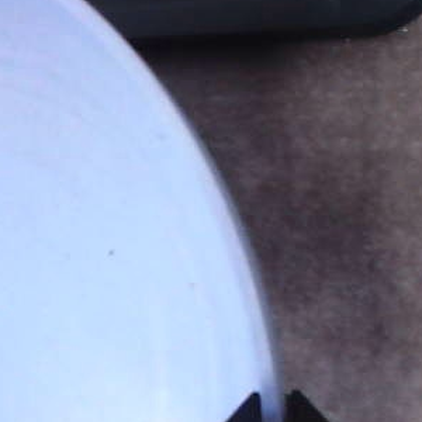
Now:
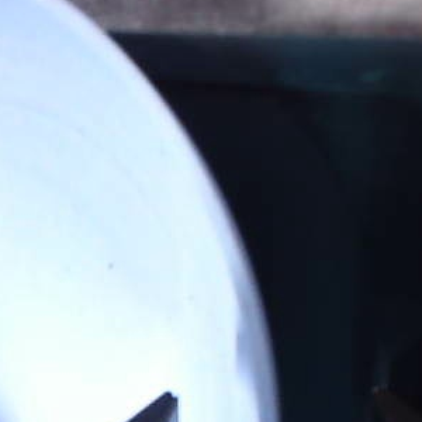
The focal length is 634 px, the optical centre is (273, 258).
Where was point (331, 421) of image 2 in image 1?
out of view
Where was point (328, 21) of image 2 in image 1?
out of view
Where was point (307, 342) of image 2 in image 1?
out of view
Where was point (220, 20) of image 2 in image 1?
out of view
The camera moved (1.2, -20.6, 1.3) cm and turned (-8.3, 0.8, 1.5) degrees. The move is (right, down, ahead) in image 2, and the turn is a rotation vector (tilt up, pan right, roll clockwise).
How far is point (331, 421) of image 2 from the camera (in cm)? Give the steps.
In image 1: out of view, so can't triangulate
Depth ≈ 13.5 cm
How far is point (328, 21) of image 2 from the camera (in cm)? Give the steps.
In image 1: out of view, so can't triangulate
Depth ≈ 12.6 cm
